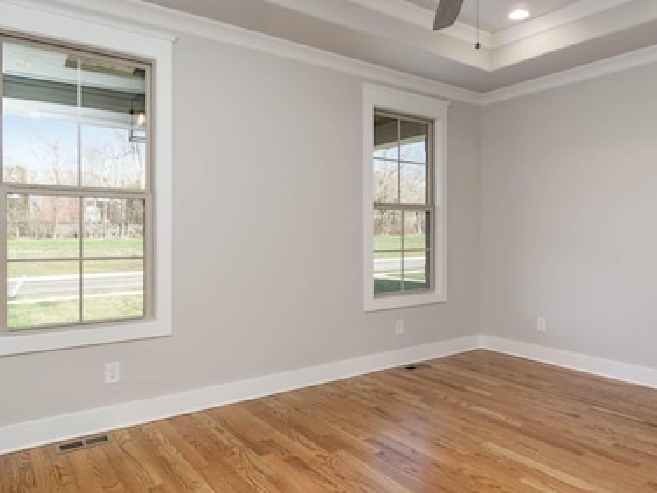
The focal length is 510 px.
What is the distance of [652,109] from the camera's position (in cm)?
381

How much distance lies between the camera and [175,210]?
357 cm

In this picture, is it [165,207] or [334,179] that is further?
[334,179]

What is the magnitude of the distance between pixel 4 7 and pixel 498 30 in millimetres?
3568

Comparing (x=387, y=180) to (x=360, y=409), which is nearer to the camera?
(x=360, y=409)

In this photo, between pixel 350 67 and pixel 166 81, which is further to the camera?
pixel 350 67

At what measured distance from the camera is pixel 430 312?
493 cm

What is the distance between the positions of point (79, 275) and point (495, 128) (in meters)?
4.01

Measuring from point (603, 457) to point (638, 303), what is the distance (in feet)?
5.83

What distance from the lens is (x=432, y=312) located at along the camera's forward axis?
4940 mm

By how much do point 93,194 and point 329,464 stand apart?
2.20 m

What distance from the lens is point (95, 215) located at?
3419 millimetres

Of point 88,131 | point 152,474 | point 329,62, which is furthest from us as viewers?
point 329,62

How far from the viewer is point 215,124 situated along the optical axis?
3708 millimetres

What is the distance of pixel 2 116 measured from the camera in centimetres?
313

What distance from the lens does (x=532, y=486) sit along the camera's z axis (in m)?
2.38

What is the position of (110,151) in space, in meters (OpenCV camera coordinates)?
(-1.39, -0.62, 3.47)

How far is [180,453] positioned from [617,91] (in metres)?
4.25

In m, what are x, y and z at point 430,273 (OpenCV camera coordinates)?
(1.06, 0.28, 5.06)

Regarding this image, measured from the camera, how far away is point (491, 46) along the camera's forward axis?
444cm

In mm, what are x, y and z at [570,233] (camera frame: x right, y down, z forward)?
(2245, -122, 4439)

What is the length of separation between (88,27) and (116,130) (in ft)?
2.04

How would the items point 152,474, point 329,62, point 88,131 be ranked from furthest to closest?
point 329,62, point 88,131, point 152,474
